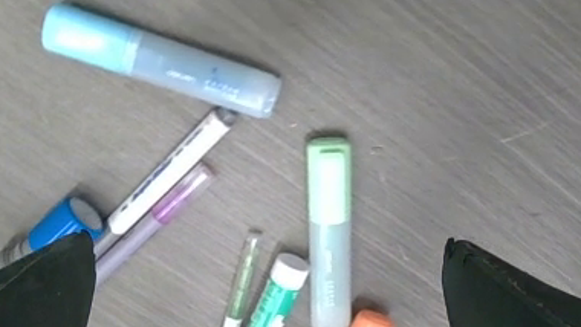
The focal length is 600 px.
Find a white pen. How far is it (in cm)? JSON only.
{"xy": [216, 126], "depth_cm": 30.9}
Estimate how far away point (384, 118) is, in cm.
32.1
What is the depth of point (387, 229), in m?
0.344
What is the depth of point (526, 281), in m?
0.111
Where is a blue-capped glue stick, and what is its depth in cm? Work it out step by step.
Location: (77, 34)
Opposite edges: (44, 22), (275, 99)
Size in the image = √((275 - 44)² + (99 - 22)²) = 243 px
True size ≈ 11.6 cm
Depth = focal length · true size / size in the image = 600 · 11.6 / 243 = 28.6 cm
